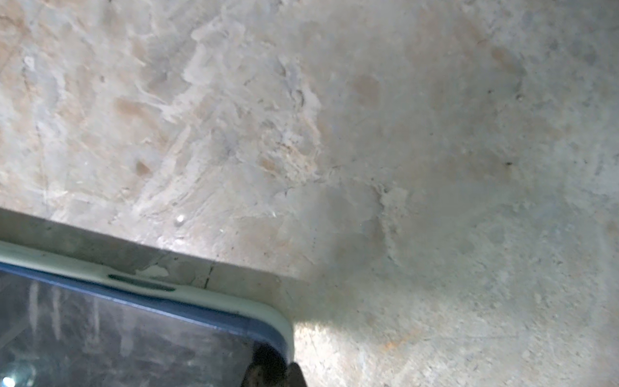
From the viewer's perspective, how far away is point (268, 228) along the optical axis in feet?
0.34

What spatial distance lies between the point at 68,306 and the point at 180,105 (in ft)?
0.22

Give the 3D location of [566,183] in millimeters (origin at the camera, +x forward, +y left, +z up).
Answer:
(106, -75, 3)

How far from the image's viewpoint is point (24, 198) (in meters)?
0.10

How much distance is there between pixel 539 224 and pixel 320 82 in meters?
0.08

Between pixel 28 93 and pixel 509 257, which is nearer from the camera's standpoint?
pixel 28 93

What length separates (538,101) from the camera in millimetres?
100

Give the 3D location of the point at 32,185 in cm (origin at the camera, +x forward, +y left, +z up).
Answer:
(9.4, 8.9, 0.3)

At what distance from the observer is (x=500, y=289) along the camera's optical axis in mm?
113

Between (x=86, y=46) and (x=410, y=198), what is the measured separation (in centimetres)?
10.5

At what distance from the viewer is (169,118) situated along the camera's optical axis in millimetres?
93

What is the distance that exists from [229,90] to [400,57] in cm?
4.9

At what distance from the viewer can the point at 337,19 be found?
0.09 metres

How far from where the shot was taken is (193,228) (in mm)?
101

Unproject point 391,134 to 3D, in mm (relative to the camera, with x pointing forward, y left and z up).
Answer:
(99, -23, 16)

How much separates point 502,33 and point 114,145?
0.12 meters

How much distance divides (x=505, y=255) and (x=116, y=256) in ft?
0.41

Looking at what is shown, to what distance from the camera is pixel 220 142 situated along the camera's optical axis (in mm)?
96

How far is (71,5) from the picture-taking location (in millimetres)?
85
